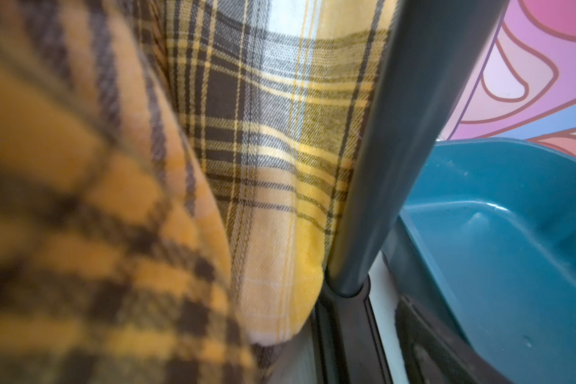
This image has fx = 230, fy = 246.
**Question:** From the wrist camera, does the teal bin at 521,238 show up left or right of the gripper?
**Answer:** right

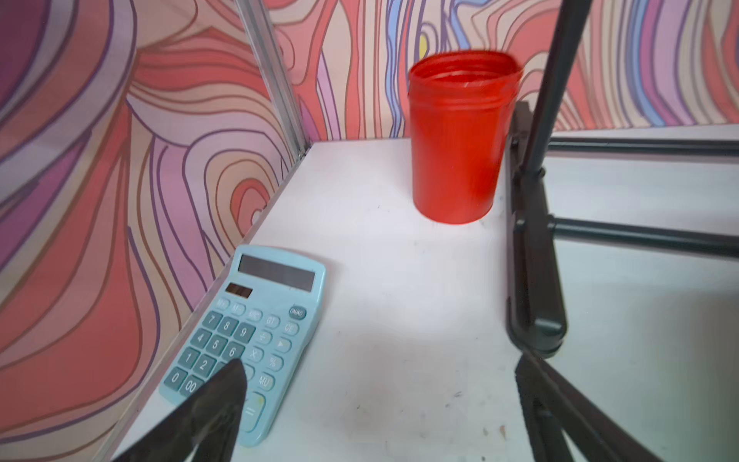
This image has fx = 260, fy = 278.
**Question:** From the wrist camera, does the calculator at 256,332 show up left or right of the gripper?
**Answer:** left

